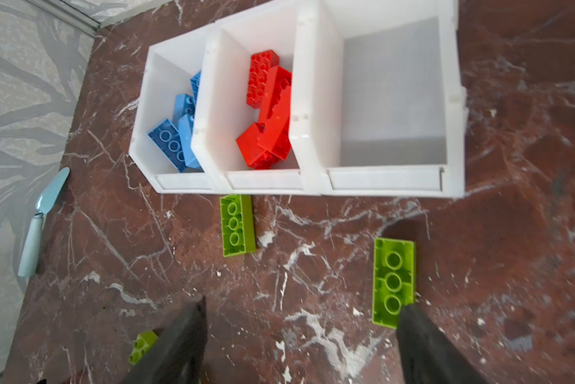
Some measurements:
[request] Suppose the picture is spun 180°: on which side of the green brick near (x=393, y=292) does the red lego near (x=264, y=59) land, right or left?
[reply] right
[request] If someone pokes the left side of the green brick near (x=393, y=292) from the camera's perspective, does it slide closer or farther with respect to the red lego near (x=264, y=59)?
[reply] farther
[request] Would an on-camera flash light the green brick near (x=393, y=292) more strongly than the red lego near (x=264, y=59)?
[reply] yes
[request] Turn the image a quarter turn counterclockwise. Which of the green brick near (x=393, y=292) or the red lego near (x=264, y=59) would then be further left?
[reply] the red lego
